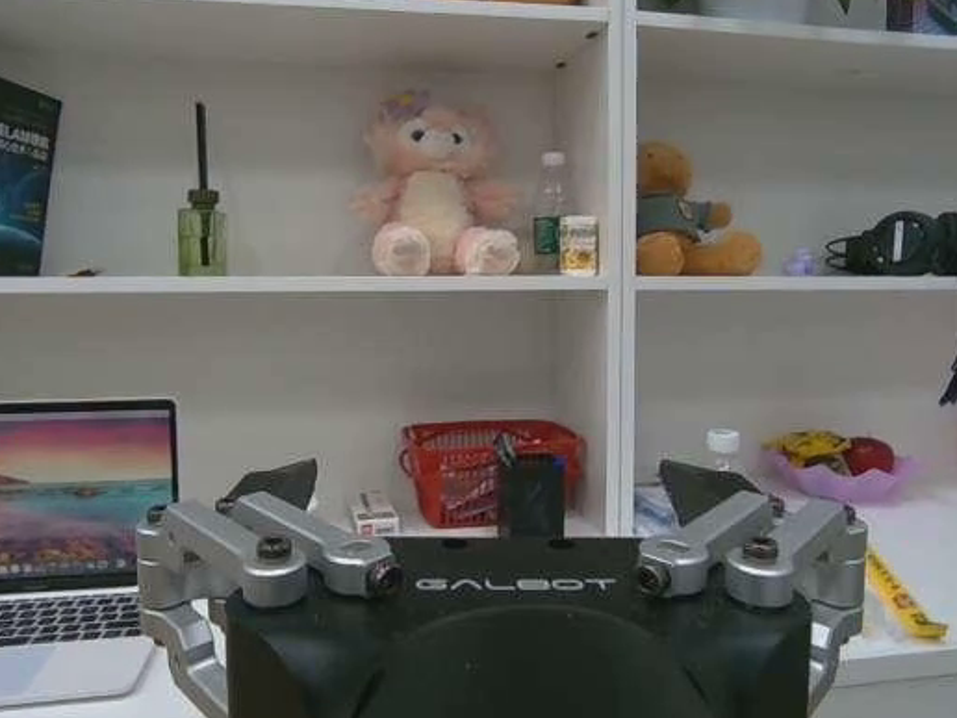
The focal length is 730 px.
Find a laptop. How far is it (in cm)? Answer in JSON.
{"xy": [8, 505], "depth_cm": 75.8}
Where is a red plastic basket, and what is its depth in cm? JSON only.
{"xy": [449, 459], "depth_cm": 96.6}
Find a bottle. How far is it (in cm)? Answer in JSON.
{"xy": [551, 190], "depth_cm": 105.4}
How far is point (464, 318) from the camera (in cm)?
116.1
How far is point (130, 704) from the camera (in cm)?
58.3
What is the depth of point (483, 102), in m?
1.152
